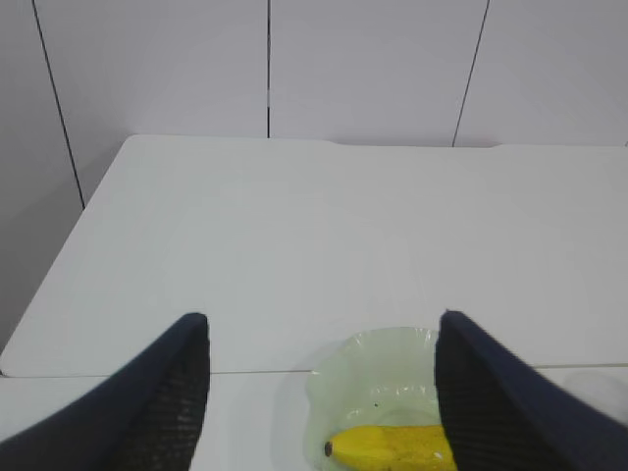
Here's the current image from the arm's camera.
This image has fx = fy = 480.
the banana near column 392, row 446 from gripper fingertips	340 mm
lateral move to align with the plate near column 373, row 358	Right by 55 mm
TCP to the plate near column 373, row 358 along tool axis	306 mm
